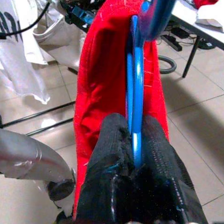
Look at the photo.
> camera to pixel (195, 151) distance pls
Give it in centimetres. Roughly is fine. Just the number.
106
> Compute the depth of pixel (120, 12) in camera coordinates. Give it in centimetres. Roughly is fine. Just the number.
9
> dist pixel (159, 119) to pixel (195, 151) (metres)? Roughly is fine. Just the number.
1.06
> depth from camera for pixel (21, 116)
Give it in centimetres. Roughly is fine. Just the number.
127
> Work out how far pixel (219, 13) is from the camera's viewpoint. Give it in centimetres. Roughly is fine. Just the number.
47
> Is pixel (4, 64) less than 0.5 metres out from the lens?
No.
